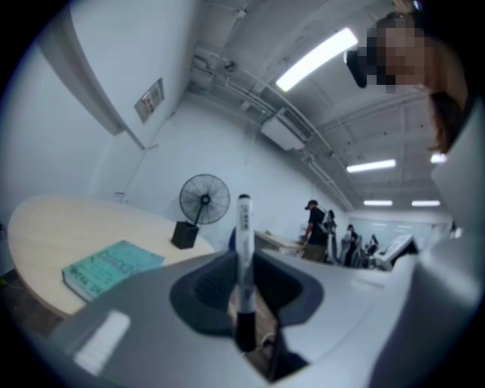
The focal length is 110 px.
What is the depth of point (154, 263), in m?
0.254
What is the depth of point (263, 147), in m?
2.585
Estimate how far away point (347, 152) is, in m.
2.584
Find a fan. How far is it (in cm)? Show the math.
Position in the image: (204, 198)
Opposite edges: (181, 209), (222, 216)
Size in the image = sqrt((222 - 181)^2 + (216 - 209)^2) = 42 px
Real size: about 62.4 cm
Distance from the camera = focal length * real size / size in the image = 110 * 62.4 / 42 = 163.4 cm
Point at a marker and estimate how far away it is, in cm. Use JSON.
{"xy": [245, 228], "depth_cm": 11.0}
